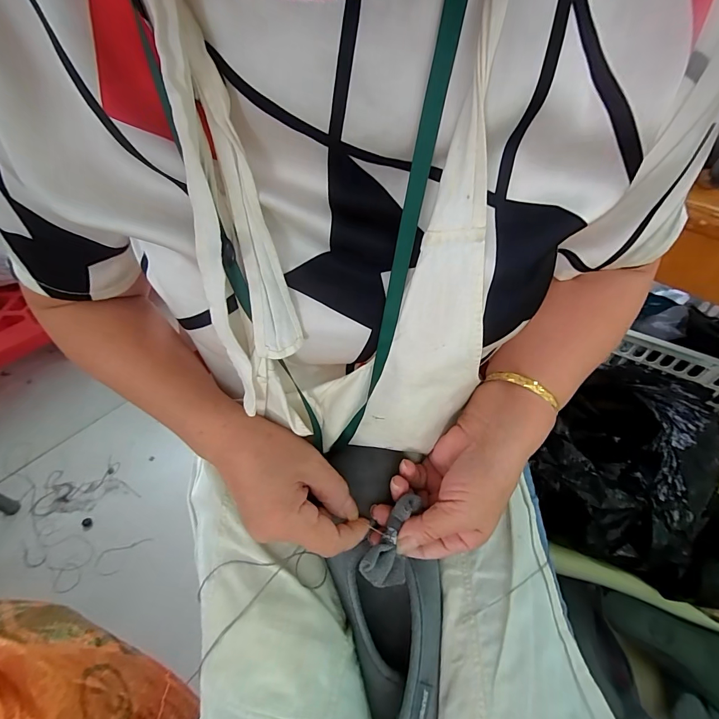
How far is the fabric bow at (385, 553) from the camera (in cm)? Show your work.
Endpoints: (404, 494), (383, 588)
Real span ≈ 7.3 cm
Span in pixels = √((404 - 383)² + (588 - 494)²) = 96 px
Focal length ≈ 370 px
Depth = focal length × real span / span in pixels = 370 × 7.3 / 96 = 28.1 cm
